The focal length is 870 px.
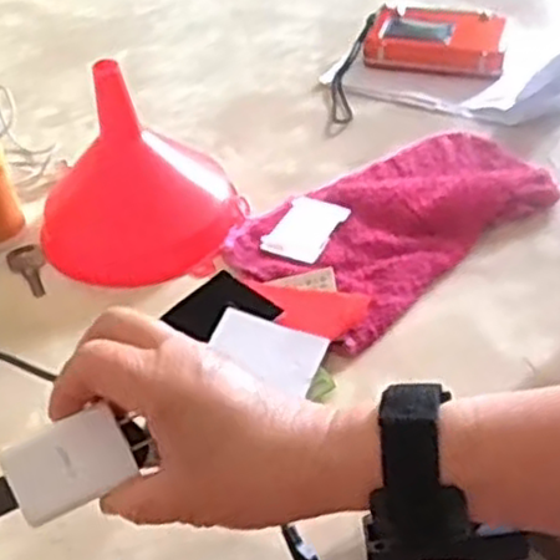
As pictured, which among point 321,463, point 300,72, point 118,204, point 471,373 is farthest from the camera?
point 300,72

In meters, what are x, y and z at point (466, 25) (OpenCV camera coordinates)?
(0.162, -0.221, 0.769)

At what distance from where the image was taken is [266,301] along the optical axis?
1.739ft

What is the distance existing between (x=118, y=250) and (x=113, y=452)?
23.1cm

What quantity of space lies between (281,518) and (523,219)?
32.7 cm

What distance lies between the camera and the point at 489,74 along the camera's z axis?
74.4cm

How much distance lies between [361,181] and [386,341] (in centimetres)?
16.2

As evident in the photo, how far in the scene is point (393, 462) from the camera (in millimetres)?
345

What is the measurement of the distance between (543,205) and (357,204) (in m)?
0.126

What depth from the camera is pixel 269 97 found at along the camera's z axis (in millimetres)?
749

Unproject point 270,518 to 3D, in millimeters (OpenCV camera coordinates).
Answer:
(-4, 96, 347)

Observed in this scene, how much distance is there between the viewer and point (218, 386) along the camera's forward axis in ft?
1.128

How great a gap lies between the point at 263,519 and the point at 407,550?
2.59 inches

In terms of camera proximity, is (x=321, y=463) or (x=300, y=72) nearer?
(x=321, y=463)

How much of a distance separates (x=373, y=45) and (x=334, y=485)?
519 mm

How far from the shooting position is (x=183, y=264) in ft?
1.928

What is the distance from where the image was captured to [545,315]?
53.5cm

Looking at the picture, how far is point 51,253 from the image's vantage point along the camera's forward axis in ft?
1.972

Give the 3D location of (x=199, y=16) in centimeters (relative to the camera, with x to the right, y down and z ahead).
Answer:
(-7.8, -25.7, 87.4)

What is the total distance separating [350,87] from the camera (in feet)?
2.451

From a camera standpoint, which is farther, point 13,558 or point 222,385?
point 13,558

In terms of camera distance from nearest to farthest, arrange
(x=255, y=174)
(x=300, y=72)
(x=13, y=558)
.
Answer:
(x=13, y=558) < (x=255, y=174) < (x=300, y=72)

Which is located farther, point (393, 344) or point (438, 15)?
point (438, 15)
